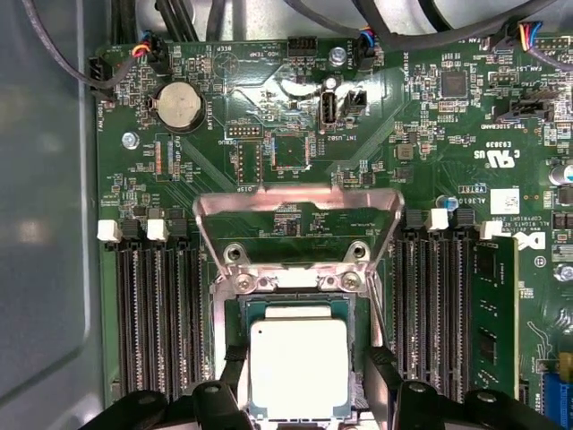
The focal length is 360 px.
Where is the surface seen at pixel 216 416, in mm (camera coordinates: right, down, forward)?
(-18, 49, 87)

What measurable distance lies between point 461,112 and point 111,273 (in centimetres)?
17.5

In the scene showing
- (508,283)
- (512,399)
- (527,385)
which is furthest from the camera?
(527,385)

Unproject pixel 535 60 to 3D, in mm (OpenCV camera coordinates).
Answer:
(112, -71, 157)

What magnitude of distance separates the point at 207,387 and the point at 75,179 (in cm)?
10.4

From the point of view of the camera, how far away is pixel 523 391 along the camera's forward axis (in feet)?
0.495

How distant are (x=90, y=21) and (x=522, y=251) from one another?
8.74 inches

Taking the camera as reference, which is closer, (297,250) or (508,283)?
(508,283)

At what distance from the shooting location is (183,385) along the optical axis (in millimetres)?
160

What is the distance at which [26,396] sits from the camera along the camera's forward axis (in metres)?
0.120

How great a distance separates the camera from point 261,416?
0.154m

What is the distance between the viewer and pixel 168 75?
0.160 metres

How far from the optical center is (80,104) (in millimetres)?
153

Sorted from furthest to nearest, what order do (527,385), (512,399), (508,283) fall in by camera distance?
1. (527,385)
2. (508,283)
3. (512,399)

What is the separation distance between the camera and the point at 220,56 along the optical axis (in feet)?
0.523

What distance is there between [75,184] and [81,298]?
49mm

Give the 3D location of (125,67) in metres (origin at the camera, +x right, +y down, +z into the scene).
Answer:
(-0.066, -0.062, 0.143)

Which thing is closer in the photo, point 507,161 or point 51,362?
point 51,362

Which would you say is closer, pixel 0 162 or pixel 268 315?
pixel 0 162

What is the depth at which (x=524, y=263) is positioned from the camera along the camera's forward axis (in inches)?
6.26

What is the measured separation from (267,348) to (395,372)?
0.180 feet

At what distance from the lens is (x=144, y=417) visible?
0.291 ft

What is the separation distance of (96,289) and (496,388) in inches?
6.84
